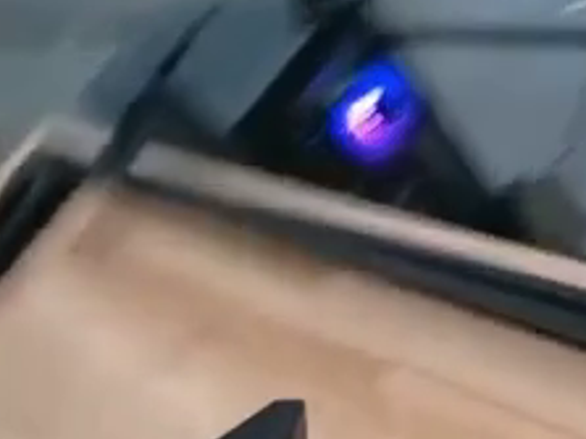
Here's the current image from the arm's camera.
Can you tell me which is farther away, the spot at pixel 53,411 or the spot at pixel 484,324? spot at pixel 53,411
What distance is the spot at pixel 114,432 from the camera at (inches)? Round it. Just the number. 20
For this image, determine the depth of the spot at pixel 35,248. (in inches) Round it. Just the number. 30
how much farther is the spot at pixel 516,153 compared to the spot at pixel 127,316
(in inches) Round it. Just the number. 42
